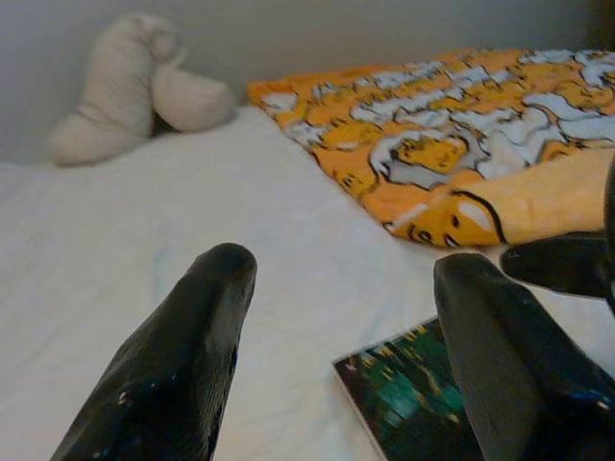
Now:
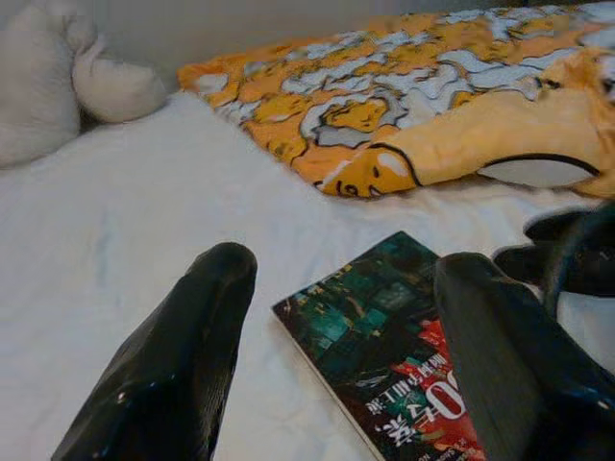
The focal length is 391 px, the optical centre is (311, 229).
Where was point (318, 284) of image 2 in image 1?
[386, 345]
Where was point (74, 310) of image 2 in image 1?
[126, 326]
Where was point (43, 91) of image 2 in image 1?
[123, 97]
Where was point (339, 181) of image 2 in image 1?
[412, 224]
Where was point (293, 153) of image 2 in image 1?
[361, 186]
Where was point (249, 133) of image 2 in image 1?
[315, 159]
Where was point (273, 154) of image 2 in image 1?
[340, 184]
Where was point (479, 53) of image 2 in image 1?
[570, 98]
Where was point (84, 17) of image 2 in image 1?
[170, 31]
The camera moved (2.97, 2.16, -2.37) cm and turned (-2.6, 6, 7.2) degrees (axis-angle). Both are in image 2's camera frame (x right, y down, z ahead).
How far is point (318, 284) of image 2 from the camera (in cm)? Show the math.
Match in image 1: (386, 345)
Lens distortion: small
Without the rotation = (386, 345) rotated by (2.6, -6, -7.2) degrees = (356, 317)
Parallax in x = 356 - 318 = 38 px
Pixels from centre = 356 - 311 = 45 px
Depth = (focal length * move right - pixels from centre * move ahead) / parallax = (391 * 2.97 - 45 * (-2.37)) / 38 = (1161.27 - (-106.65)) / 38 = 1267.92 / 38 = 33.4 cm
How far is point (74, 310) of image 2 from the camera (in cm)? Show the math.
Match in image 1: (126, 326)
Lens distortion: small
Without the rotation = (126, 326) rotated by (2.6, -6, -7.2) degrees = (89, 338)
Parallax in y = 338 - 310 = 28 px
Pixels from centre = 338 - 229 = 109 px
Depth = (focal length * move down - pixels from centre * move ahead) / parallax = (391 * 2.16 - 109 * (-2.37)) / 28 = (844.56 - (-258.33)) / 28 = 1102.89 / 28 = 39.4 cm
